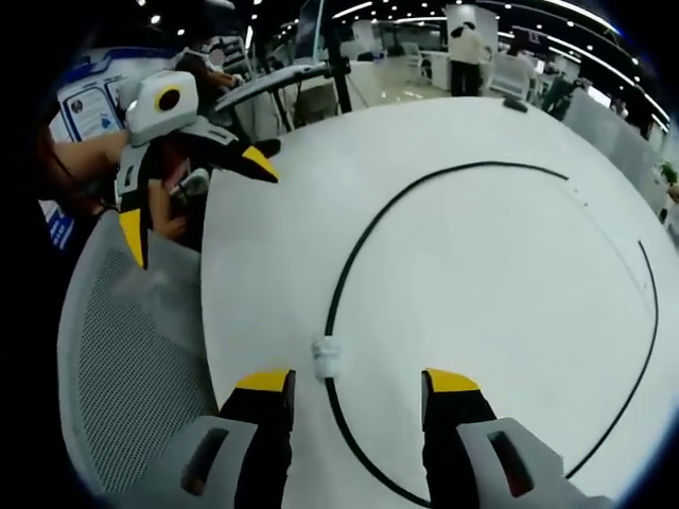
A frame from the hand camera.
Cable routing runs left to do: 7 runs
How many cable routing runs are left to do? There are 7 runs left to do.
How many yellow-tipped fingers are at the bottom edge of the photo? There are two yellow-tipped fingers at the bottom edge.
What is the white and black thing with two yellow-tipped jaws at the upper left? It is another robot gripper.
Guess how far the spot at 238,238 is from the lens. 10.9 inches
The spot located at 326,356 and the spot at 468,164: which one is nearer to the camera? the spot located at 326,356
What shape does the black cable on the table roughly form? It roughly forms an open circle.
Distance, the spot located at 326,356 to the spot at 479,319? 5.4 inches
